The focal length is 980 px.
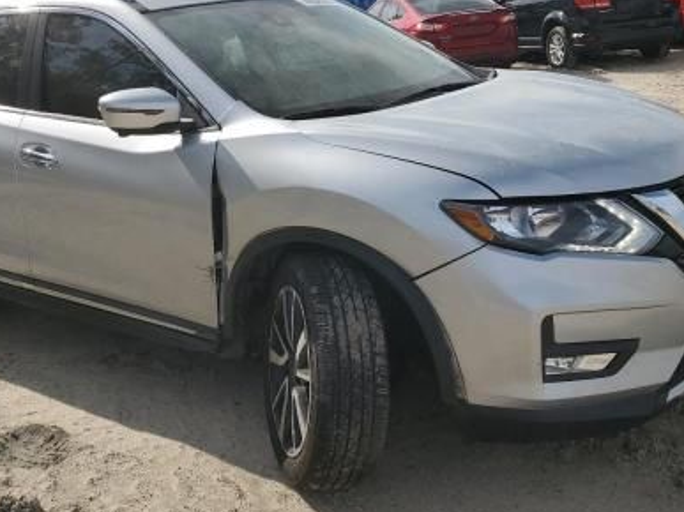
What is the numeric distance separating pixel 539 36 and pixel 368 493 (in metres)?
13.8

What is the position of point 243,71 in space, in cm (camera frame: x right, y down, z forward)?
(-38, -70, 368)

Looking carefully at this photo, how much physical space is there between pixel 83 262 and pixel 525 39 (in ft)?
44.7

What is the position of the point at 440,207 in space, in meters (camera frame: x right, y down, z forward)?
(0.29, -0.14, 2.88)

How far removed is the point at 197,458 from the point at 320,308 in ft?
3.21

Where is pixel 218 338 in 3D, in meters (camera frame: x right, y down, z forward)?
(-0.46, 0.30, 3.59)

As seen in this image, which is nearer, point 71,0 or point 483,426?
point 483,426

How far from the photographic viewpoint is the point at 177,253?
358 centimetres

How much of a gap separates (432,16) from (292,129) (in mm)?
11321

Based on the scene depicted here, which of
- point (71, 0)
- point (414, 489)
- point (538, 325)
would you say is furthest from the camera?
point (71, 0)

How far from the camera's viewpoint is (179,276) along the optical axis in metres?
3.60

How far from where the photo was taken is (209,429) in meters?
3.90

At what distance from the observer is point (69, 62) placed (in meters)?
4.07

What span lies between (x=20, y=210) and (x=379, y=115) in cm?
173

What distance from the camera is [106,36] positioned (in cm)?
391

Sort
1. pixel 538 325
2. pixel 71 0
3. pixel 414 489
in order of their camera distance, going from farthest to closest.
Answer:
pixel 71 0 → pixel 414 489 → pixel 538 325

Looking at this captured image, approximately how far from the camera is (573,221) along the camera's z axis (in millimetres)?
2869

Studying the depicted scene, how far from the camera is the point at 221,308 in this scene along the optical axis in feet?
11.6

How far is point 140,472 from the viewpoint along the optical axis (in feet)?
11.8

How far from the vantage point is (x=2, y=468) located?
3.66 metres

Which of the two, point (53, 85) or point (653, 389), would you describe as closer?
point (653, 389)

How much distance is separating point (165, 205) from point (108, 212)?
33 cm
